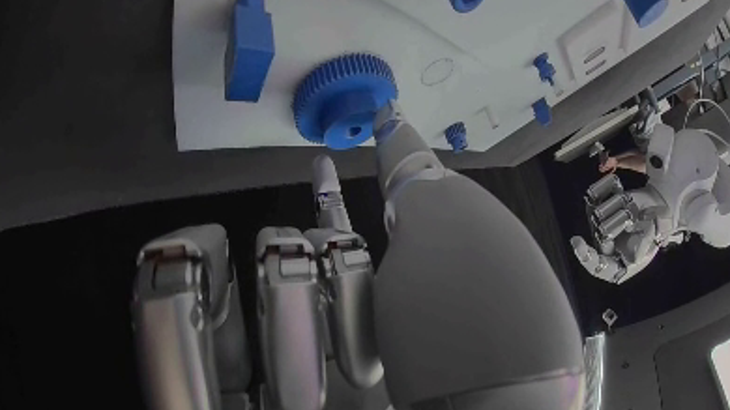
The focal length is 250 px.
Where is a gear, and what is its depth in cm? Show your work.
Position in the image: (343, 100)
Edges: (294, 118), (395, 85)
Span in pixels = sqrt((395 - 294)**2 + (118 - 85)**2) = 106 px
Real span ~ 5.5 cm
Distance = focal length * real span / span in pixels = 250 * 5.5 / 106 = 13.0 cm
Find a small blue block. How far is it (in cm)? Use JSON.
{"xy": [249, 43], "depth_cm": 6.1}
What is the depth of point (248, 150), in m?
0.16
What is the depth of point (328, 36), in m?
0.10
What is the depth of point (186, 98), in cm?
9.0
